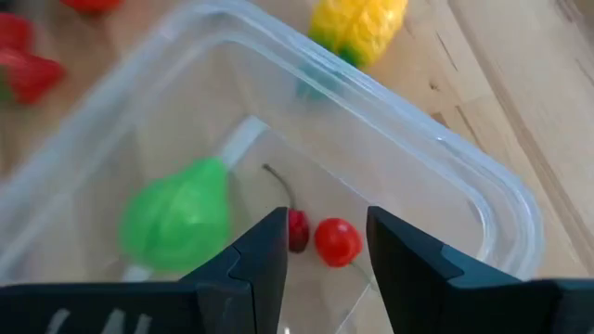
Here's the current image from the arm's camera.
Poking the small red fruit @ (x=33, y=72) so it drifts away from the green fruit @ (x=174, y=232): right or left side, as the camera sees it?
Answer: right
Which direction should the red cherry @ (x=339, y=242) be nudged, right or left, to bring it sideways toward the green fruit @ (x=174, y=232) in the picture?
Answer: left
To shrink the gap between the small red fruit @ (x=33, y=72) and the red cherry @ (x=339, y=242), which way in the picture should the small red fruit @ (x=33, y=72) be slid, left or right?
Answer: right
